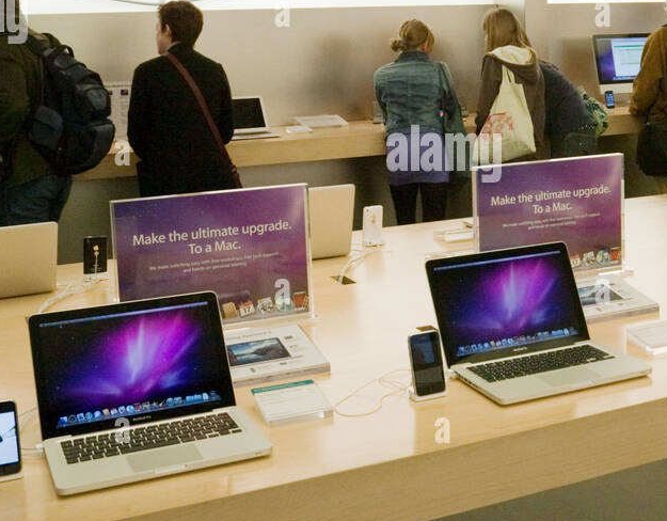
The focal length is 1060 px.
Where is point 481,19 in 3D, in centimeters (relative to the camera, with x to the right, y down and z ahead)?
(90, -146, 630)

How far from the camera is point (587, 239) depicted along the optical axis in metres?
2.89

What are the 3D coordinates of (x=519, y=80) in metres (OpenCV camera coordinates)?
(0.96, -0.93, 5.36)

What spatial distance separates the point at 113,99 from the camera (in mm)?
5389

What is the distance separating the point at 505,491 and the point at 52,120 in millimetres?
3210

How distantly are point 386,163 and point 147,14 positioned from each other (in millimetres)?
1446

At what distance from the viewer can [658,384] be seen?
213 cm

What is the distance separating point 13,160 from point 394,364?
2.81 metres

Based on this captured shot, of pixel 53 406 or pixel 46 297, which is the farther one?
pixel 46 297

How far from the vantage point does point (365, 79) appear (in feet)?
19.9

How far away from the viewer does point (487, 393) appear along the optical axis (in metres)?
2.10

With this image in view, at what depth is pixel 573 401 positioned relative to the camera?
2.07 m

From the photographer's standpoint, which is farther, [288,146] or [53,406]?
[288,146]

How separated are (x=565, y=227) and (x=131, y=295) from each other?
45.8 inches

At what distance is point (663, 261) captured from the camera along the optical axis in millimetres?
3097

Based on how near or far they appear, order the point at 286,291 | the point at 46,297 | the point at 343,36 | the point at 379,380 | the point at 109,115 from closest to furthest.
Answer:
the point at 379,380
the point at 286,291
the point at 46,297
the point at 109,115
the point at 343,36

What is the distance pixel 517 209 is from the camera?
2.82 metres

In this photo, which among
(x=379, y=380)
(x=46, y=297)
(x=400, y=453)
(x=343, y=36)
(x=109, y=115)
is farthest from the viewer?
(x=343, y=36)

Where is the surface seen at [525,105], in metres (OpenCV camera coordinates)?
(1.00, -0.81, 5.41)

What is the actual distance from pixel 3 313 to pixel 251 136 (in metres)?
2.65

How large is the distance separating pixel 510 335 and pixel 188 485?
836 millimetres

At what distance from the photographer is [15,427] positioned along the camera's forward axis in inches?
73.8

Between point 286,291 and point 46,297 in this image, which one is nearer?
point 286,291
